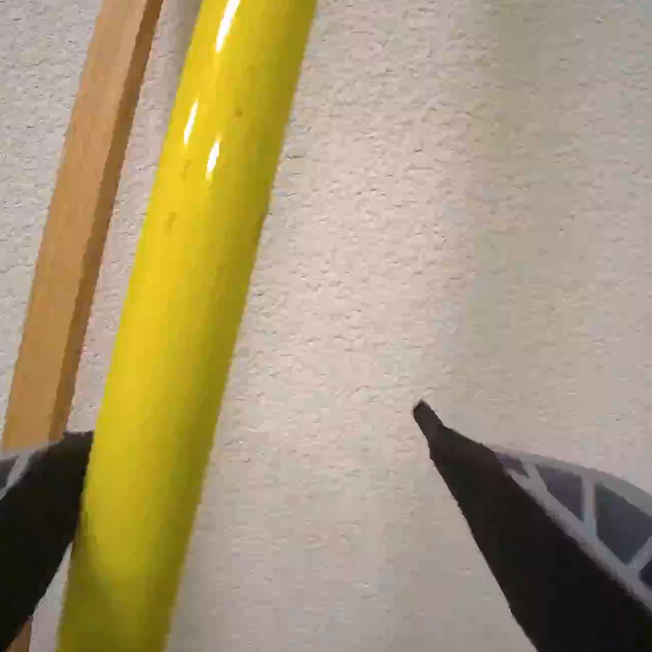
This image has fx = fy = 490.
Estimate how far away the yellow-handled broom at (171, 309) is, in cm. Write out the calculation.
Real span ≈ 2.0 cm
Edges: (125, 299), (240, 325)
Apparent span = √((240 − 125)² + (325 − 299)²) = 118 px
Distance = focal length × real span ÷ apparent span = 490 × 2.0 ÷ 118 = 8.3 cm
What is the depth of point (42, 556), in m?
0.082
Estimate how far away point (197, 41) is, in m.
0.082
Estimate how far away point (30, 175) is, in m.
0.245
